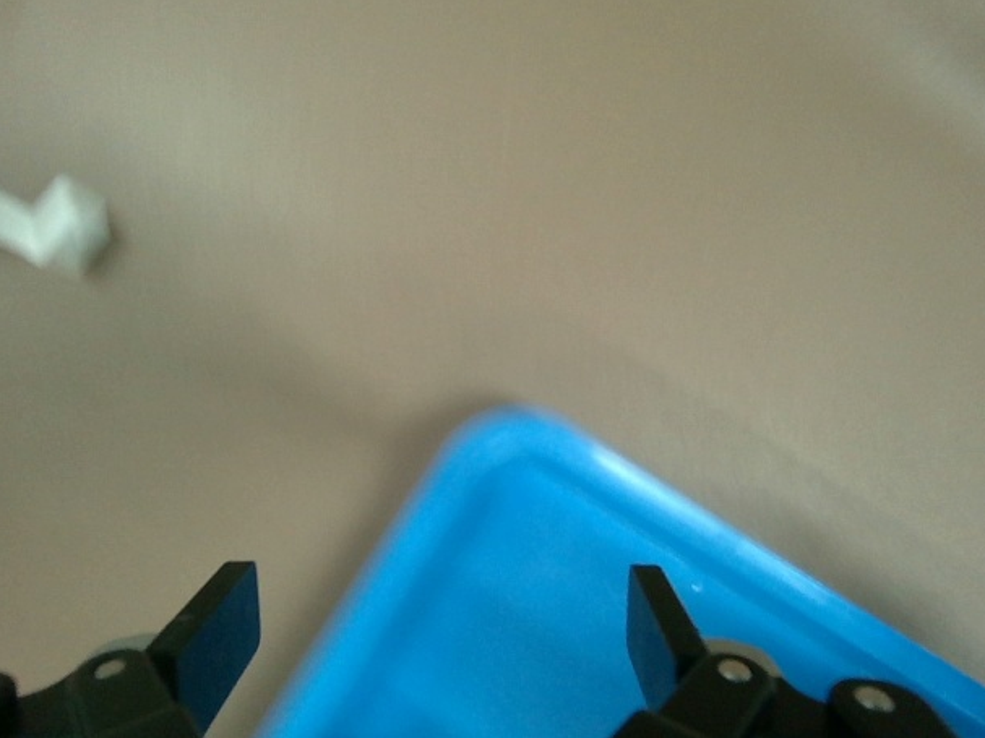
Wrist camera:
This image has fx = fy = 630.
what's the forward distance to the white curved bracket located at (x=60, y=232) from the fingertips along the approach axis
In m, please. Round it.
About 0.09 m.
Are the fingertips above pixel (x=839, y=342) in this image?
No.
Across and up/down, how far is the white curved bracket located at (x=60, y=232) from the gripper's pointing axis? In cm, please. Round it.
Left by 16 cm; up by 11 cm.
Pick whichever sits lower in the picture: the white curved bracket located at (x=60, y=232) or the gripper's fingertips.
The gripper's fingertips.
